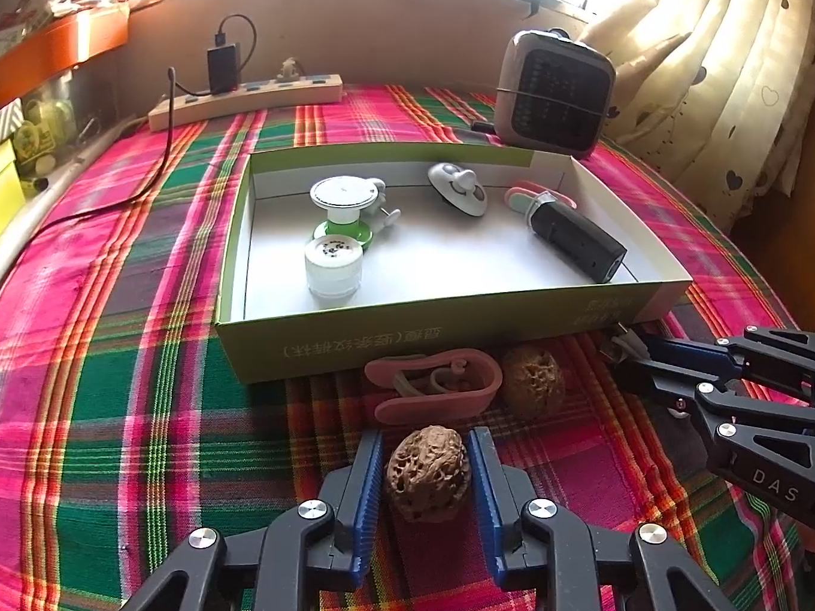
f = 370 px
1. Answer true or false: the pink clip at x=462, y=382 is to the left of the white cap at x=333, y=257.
False
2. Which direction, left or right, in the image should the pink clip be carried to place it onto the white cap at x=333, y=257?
Left
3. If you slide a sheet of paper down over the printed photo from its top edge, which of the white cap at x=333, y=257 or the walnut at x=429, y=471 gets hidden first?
The white cap
